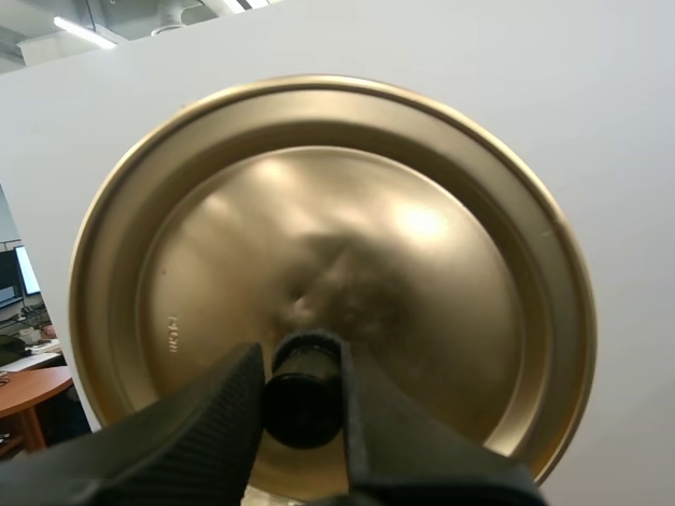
Which of pixel (617, 202) and pixel (50, 392) is at the greater distance from the camera? -> Pixel (50, 392)
Which of pixel (1, 264) and pixel (648, 398) is at the greater distance from the camera? -> Pixel (1, 264)
Which of pixel (247, 74) and pixel (68, 430) is at the greater distance from the camera? -> Pixel (68, 430)
If I drew a straight line from pixel (67, 162) to pixel (68, 430), how long would it be? A rough figure will do. Write numbers in words. -> Two hundred nineteen centimetres
